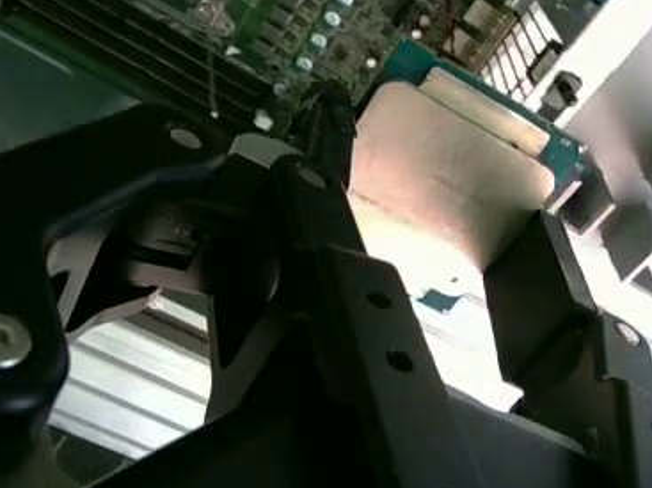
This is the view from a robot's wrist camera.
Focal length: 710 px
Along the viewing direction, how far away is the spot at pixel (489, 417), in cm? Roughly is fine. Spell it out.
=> nine centimetres
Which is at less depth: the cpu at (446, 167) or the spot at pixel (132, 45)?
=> the cpu at (446, 167)
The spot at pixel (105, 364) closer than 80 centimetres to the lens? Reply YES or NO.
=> YES
